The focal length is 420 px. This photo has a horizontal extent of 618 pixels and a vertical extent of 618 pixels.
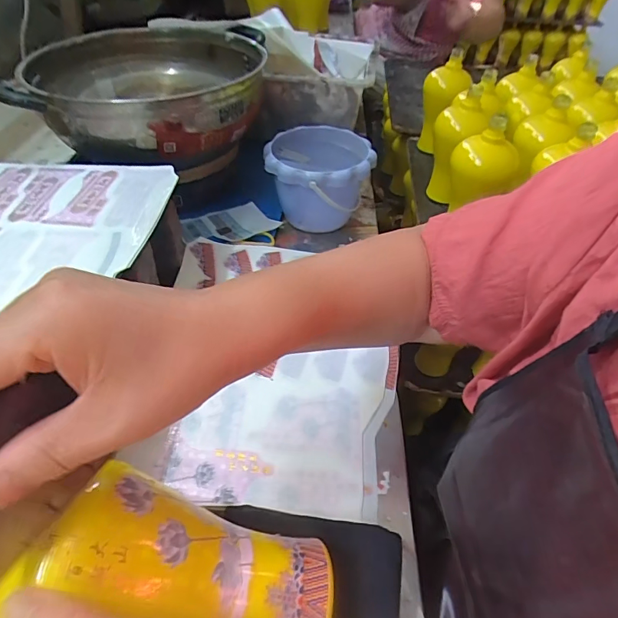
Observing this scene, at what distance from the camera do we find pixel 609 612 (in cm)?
15.8

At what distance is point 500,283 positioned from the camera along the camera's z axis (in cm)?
27.5

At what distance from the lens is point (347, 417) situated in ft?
1.411

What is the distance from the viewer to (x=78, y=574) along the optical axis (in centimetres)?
18.4

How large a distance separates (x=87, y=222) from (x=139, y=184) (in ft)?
0.266

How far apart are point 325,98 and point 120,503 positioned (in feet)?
2.495

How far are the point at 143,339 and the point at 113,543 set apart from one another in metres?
0.104

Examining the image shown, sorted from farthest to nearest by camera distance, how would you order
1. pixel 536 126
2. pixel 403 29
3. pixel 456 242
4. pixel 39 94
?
pixel 403 29, pixel 536 126, pixel 39 94, pixel 456 242

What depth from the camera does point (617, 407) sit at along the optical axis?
20.0 centimetres

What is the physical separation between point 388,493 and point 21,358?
32.6 cm

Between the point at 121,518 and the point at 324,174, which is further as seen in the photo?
the point at 324,174

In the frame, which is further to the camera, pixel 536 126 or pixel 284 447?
pixel 536 126

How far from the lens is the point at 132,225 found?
431mm

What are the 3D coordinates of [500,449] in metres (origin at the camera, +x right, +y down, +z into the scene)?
(0.110, 0.081, 0.243)

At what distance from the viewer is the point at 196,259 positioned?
572 millimetres

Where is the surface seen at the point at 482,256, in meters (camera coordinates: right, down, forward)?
(0.113, -0.034, 0.276)

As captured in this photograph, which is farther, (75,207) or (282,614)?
(75,207)

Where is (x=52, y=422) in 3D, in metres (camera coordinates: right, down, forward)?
(-0.100, 0.045, 0.166)

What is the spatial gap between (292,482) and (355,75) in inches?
30.58

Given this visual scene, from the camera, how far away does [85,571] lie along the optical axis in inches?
7.32

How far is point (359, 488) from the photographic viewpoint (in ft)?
1.254

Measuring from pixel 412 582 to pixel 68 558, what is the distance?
0.854 feet

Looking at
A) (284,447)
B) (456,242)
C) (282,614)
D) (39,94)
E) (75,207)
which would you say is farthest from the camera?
(39,94)
